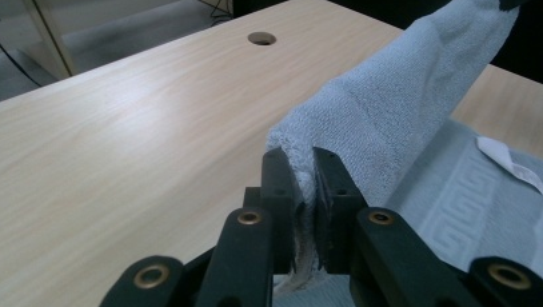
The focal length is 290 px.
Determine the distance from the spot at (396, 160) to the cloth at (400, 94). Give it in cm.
4.4
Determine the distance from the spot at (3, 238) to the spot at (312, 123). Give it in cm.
26.5
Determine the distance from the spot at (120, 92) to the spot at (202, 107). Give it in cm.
10.6
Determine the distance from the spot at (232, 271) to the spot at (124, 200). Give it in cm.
24.3
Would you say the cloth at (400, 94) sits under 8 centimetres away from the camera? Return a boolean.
False
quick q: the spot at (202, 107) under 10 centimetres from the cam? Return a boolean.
False
